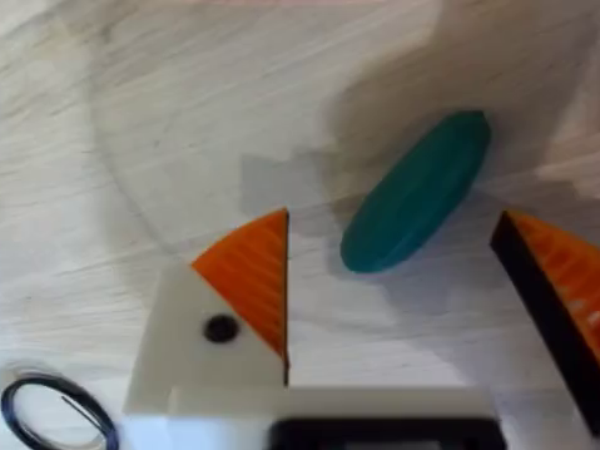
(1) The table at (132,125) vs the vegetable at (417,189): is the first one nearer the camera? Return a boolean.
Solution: false
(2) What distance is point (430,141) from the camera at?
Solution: roughly 0.194 metres
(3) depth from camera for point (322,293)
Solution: roughly 0.250 metres
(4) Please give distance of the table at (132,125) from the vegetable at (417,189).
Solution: roughly 0.153 metres
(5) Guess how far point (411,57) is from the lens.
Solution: roughly 0.203 metres
